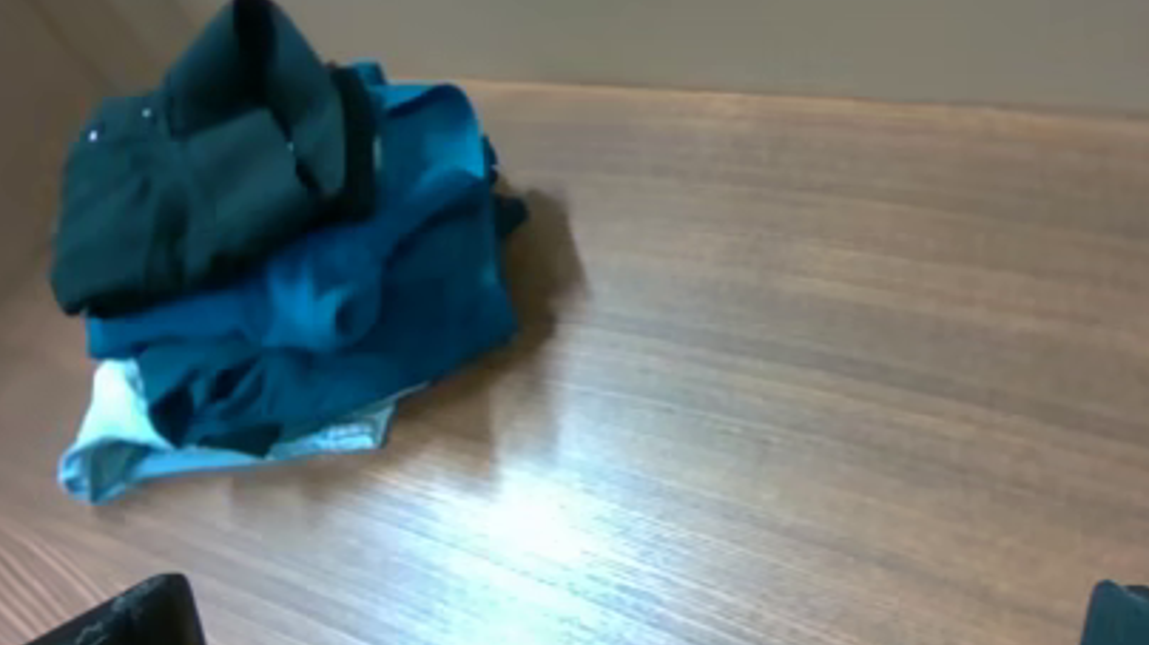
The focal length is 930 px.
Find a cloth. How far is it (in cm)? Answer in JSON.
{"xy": [220, 160], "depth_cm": 55.8}
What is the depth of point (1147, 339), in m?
0.480
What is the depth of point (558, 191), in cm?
70.7
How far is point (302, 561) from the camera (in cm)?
56.0
